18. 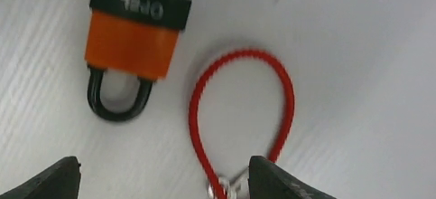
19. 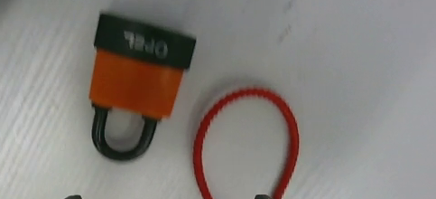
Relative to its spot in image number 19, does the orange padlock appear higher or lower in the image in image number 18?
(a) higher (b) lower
a

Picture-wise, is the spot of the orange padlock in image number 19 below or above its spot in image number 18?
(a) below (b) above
a

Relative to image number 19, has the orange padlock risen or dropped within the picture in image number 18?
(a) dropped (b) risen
b

